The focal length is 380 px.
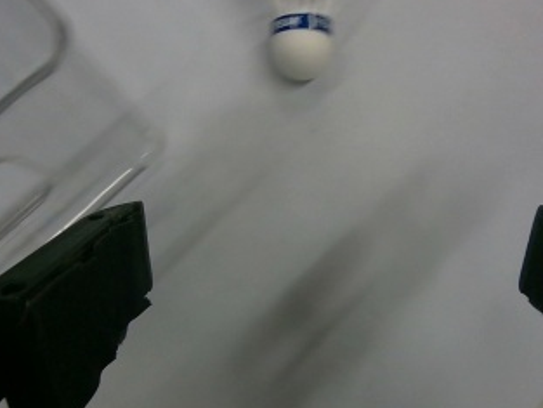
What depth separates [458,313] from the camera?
15.4 centimetres

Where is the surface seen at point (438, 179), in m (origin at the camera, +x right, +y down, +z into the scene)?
(0.074, -0.011, 0.163)

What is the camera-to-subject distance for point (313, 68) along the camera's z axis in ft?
0.519

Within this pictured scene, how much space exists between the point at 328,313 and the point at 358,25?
5.24 inches

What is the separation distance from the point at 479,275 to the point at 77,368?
15.2 cm

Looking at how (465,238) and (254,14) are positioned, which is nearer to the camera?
(465,238)

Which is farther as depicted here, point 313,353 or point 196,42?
point 196,42

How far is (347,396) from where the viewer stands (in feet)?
0.495

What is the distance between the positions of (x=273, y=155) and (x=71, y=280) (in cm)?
11.2

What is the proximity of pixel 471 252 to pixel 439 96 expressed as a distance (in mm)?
72

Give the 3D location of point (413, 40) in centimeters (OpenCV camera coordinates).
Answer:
(6.8, -7.7, 17.3)

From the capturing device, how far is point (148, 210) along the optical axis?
16.6cm

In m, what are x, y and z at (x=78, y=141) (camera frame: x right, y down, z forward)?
(-0.084, -0.027, 0.172)

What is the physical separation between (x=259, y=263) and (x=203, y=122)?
6.7 centimetres

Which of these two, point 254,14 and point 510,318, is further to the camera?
point 254,14

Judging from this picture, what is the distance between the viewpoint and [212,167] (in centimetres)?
16.8

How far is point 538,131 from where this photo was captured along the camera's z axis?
0.537 ft

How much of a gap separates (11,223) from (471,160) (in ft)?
0.661

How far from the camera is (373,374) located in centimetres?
15.2

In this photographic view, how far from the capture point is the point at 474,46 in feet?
0.562

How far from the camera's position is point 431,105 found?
0.168m
